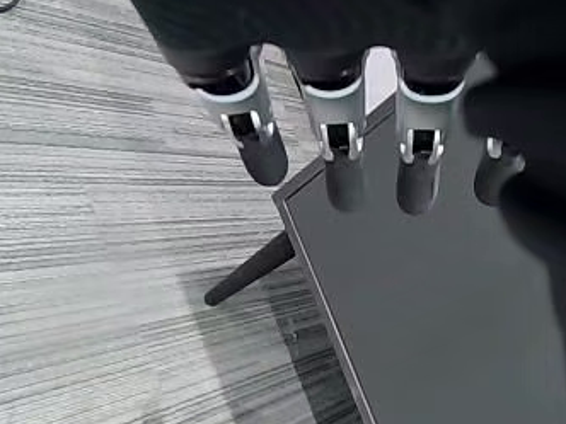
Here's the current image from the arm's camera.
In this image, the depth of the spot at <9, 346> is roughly 63.8 centimeters.
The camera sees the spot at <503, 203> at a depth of 7.6 centimeters.
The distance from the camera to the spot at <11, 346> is 63.9 centimeters.
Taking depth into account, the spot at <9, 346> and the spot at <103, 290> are 12.5 centimeters apart.
